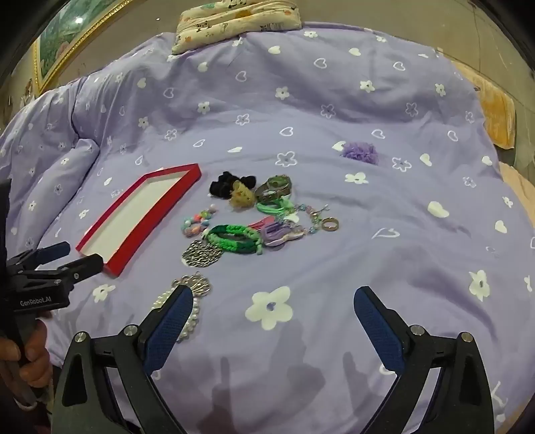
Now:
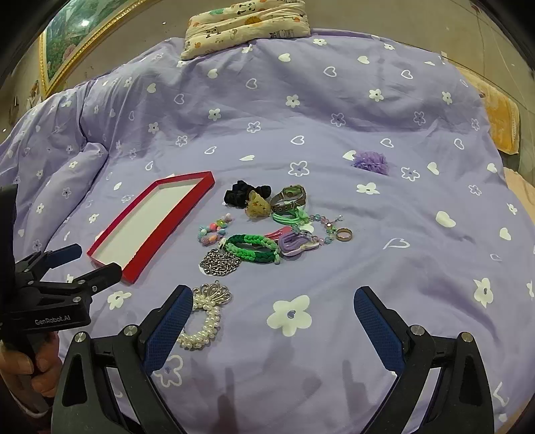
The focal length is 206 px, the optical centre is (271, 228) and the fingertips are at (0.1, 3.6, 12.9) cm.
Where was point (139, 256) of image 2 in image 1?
[124, 249]
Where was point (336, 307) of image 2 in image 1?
[320, 299]
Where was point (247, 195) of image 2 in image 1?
[231, 186]
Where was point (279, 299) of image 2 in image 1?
[259, 290]
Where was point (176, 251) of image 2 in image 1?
[160, 243]
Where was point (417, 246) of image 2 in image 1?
[408, 236]
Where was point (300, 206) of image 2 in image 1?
[285, 196]
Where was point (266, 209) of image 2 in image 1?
[251, 200]
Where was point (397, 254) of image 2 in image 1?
[386, 244]
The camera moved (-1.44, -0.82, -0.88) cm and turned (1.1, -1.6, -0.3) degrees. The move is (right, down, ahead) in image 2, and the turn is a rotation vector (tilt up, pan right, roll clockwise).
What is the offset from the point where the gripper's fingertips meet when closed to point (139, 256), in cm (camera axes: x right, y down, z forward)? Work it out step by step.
In image 1: (124, 249)
Lens distortion: too large to triangulate
Depth: about 27.0 cm
Right of the camera: about -20.5 cm
Down from the camera: about 4.3 cm
Offset = (right, down, depth) - fingertips = (-20.5, 4.3, 27.0) - (0.1, 3.6, 12.9) = (-20.6, 0.7, 14.1) cm
Between the fingers? no
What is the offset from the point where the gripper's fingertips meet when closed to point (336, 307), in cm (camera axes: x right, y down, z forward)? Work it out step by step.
In image 1: (320, 299)
Lens distortion: too large to triangulate
Depth: about 18.5 cm
Right of the camera: about 6.3 cm
Down from the camera: about 7.7 cm
Offset = (right, down, depth) - fingertips = (6.3, 7.7, 18.5) - (0.1, 3.6, 12.9) = (6.2, 4.1, 5.6) cm
Between the fingers? no
